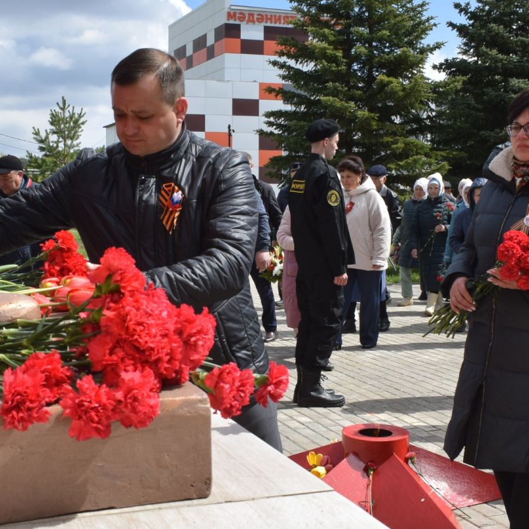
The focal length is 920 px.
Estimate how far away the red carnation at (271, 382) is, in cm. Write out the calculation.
Edge pixels: (285, 366), (262, 406)
Actual span ≈ 11.4 cm
Span in the image = sqrt((285 - 262)^2 + (406 - 366)^2) = 46 px
Depth = focal length * actual span / span in the image = 920 * 11.4 / 46 = 228.0 cm
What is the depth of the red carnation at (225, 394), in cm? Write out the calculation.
Edge pixels: (228, 363), (228, 418)
Actual span ≈ 12.8 cm
Span in the image = 418 - 363 = 55 px
Depth = focal length * actual span / span in the image = 920 * 12.8 / 55 = 214.1 cm
